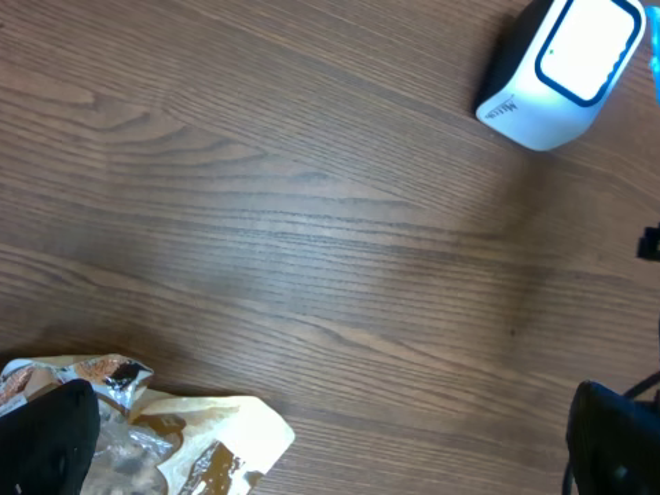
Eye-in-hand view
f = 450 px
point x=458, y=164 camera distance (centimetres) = 42
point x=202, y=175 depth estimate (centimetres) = 35
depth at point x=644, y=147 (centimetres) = 49
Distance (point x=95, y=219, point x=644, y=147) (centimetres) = 55
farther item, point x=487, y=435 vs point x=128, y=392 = point x=487, y=435
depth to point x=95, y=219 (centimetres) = 33
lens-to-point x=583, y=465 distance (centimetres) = 8
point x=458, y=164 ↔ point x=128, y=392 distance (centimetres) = 33
